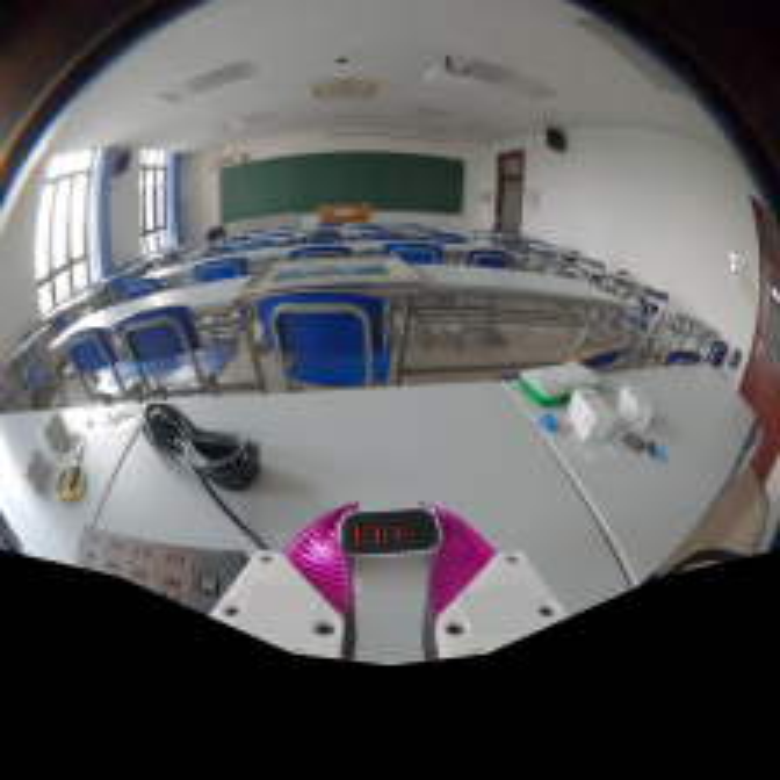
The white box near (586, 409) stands 46 mm high.
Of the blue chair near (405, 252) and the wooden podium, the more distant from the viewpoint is the wooden podium.
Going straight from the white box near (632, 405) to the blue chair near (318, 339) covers 805 mm.
